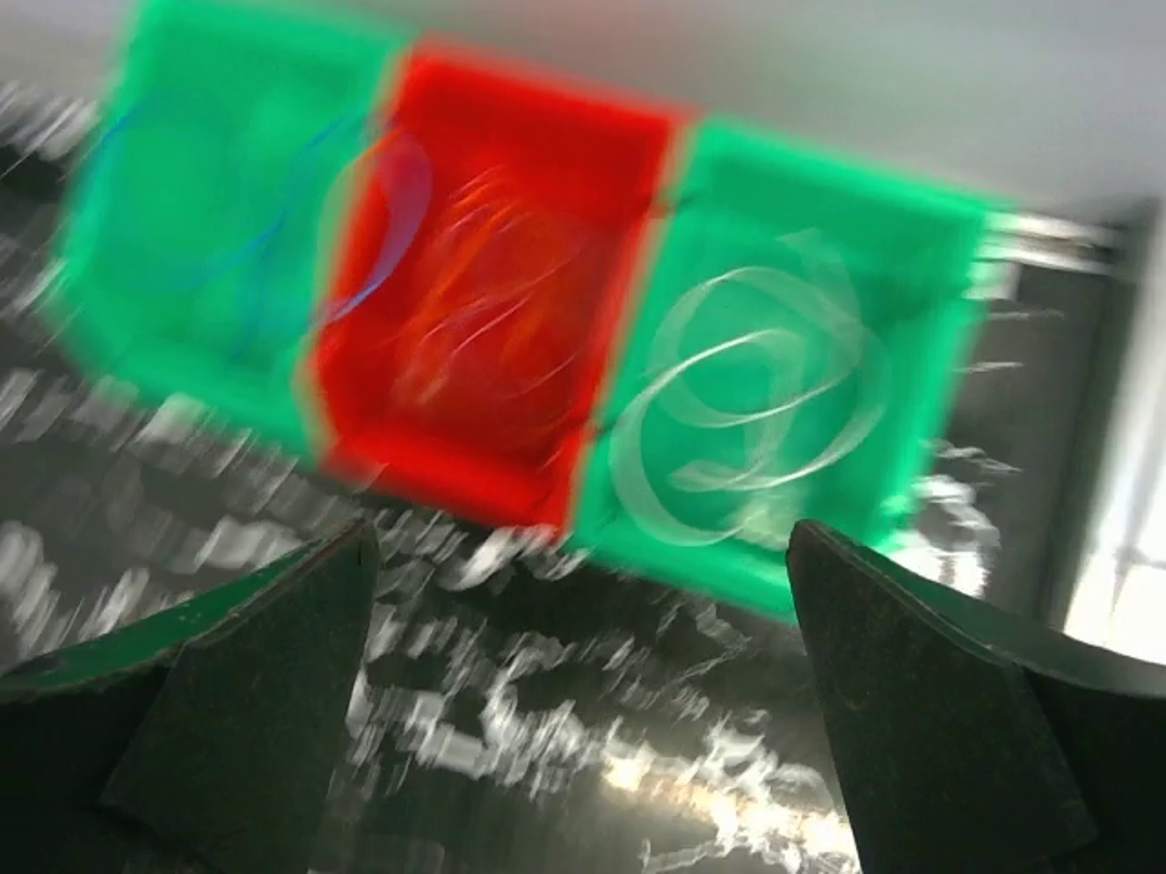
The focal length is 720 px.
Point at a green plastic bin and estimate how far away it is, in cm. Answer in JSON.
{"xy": [804, 323], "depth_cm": 34.1}
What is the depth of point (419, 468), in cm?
32.0
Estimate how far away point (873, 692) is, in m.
0.107
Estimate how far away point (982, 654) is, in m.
0.080
